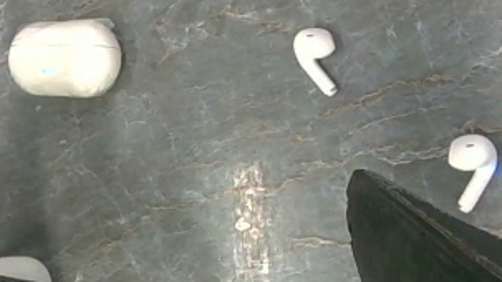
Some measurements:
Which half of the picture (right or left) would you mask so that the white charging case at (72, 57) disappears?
Left
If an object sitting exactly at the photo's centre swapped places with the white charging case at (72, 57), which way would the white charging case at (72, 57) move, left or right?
Right
